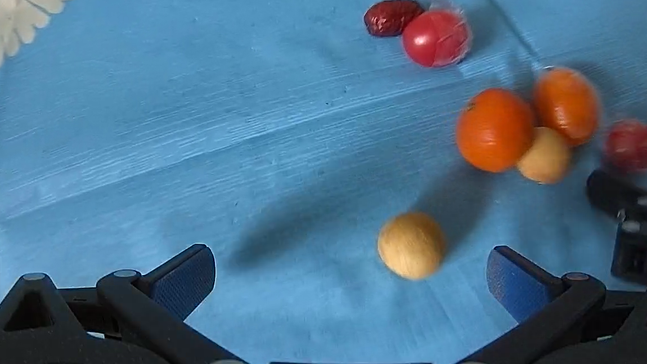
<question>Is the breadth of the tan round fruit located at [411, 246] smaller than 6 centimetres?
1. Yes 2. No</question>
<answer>1</answer>
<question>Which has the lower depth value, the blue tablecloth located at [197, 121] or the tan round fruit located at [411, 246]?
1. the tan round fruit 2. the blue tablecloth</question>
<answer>1</answer>
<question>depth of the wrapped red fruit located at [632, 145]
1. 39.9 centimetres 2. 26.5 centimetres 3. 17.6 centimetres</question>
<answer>3</answer>
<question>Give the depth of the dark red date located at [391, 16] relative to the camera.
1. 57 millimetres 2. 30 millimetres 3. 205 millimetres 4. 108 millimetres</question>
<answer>3</answer>
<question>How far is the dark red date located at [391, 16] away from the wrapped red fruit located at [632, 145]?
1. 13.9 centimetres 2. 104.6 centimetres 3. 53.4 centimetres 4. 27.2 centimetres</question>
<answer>1</answer>
